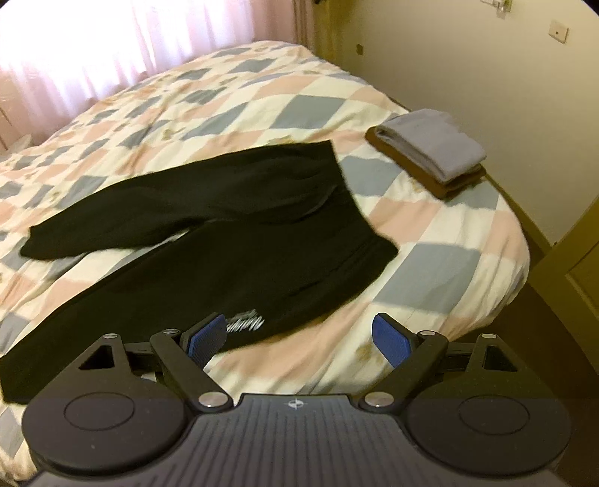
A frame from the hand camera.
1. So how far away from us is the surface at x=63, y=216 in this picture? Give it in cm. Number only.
57.6
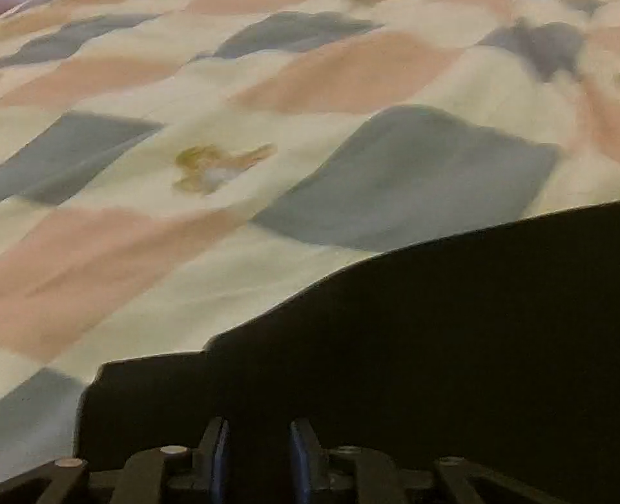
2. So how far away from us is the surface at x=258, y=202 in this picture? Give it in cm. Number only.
29.2
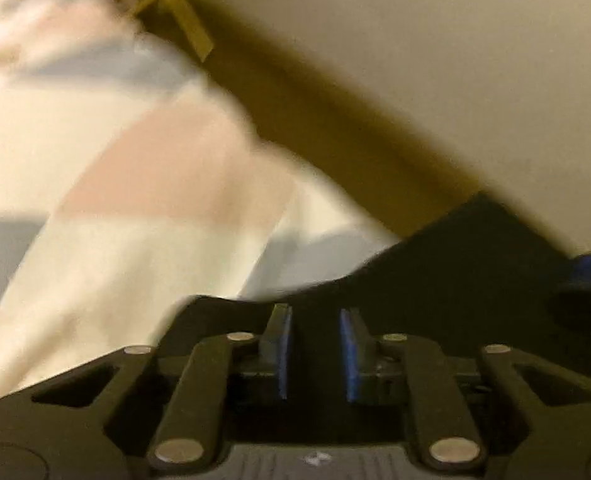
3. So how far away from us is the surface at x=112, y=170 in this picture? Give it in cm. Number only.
28.0
